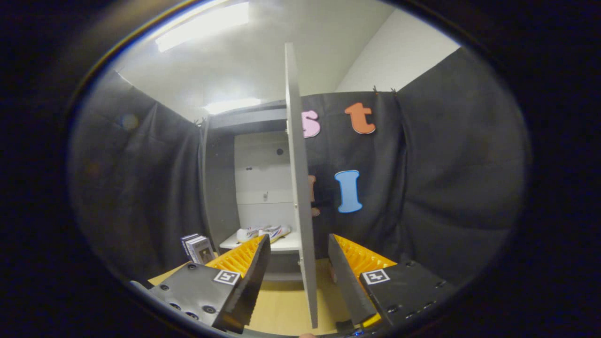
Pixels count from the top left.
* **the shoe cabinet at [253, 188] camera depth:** 0.78m
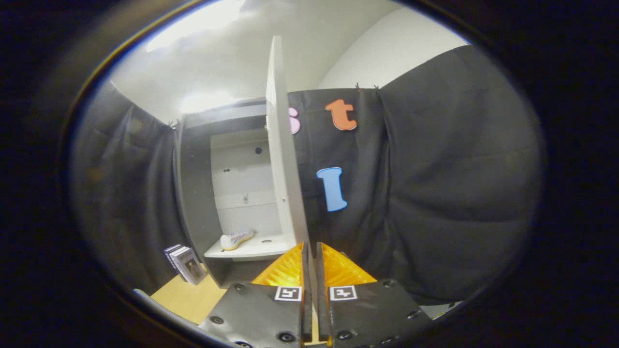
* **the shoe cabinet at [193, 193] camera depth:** 0.47m
